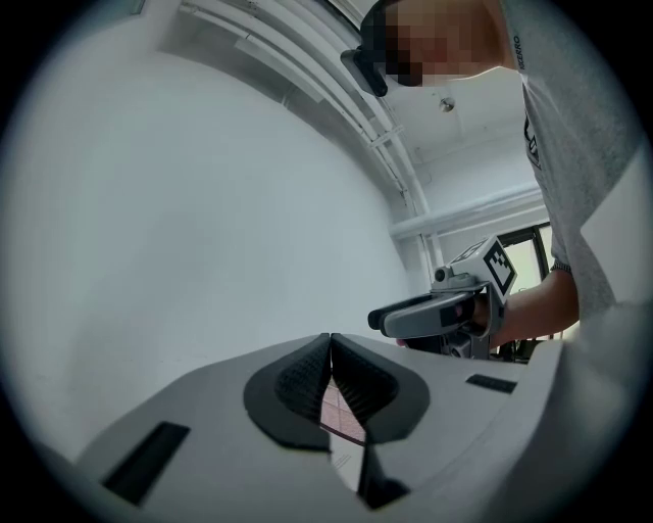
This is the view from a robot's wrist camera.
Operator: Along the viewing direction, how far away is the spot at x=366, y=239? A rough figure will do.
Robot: 50 inches
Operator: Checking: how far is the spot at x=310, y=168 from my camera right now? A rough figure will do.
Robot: 37 inches
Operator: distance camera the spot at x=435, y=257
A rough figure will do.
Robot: 68 inches
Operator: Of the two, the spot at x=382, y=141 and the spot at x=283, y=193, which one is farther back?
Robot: The spot at x=382, y=141
